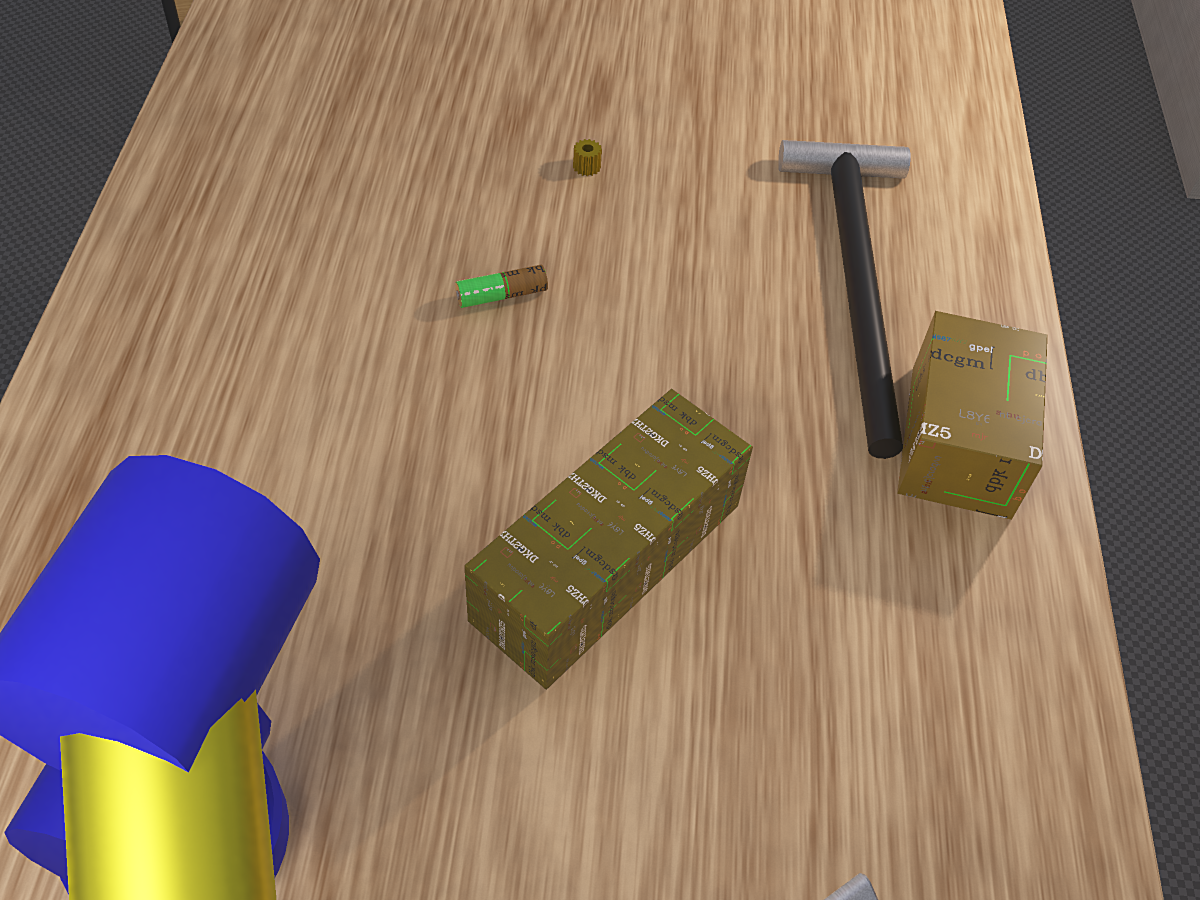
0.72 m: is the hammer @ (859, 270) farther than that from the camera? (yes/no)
Yes.
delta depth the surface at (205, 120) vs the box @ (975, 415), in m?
About 0.239 m.
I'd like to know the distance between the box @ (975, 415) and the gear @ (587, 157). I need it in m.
About 0.406 m.
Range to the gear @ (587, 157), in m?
About 1.069 m.
